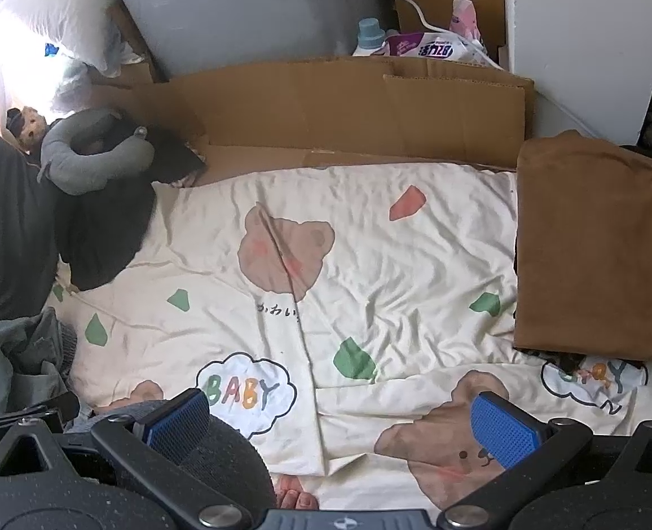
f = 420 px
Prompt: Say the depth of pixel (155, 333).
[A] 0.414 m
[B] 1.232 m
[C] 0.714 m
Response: C

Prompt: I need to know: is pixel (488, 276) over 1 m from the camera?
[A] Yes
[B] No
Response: B

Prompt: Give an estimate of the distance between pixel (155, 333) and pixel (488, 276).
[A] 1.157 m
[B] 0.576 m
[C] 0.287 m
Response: B

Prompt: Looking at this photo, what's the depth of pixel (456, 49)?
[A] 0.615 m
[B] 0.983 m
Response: A

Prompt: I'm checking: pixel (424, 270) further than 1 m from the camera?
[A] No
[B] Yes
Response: A

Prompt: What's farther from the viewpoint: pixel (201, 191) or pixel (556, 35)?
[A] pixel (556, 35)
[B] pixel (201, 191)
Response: B

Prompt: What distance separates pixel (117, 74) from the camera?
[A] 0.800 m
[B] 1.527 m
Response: A

